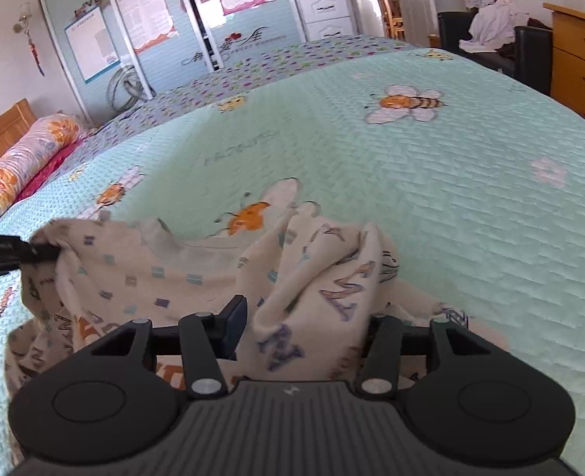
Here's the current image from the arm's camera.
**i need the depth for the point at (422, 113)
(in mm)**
377 millimetres

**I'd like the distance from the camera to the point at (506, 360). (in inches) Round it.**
2 inches

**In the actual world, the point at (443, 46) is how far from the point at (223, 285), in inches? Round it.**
67 inches

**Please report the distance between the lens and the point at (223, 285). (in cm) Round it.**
20 centimetres

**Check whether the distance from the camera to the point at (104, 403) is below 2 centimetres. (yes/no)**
no

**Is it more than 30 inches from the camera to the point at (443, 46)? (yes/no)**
yes

